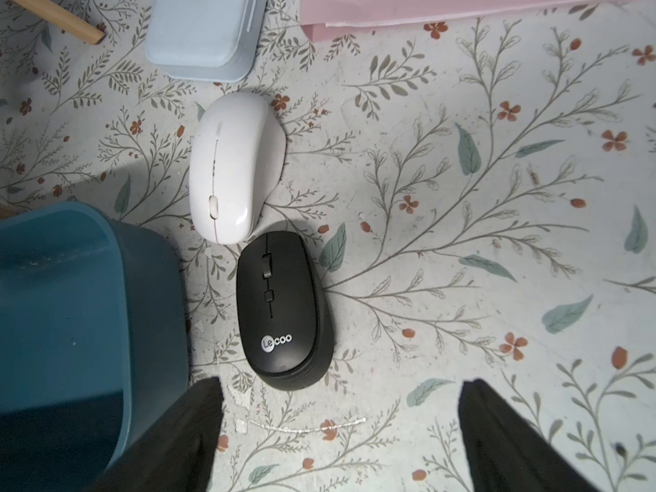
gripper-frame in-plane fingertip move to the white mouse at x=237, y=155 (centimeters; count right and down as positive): [-7.6, -2.5]
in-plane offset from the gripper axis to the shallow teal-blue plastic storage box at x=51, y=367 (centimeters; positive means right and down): [-25.0, 13.8]
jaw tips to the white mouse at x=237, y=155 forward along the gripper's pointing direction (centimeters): 15.3
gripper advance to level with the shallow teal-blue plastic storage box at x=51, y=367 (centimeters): 12.0
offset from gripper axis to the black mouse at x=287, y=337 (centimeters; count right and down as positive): [-3.6, 6.1]
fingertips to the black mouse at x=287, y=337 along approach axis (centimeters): 7.9
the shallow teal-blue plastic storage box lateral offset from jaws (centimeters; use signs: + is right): -25.0
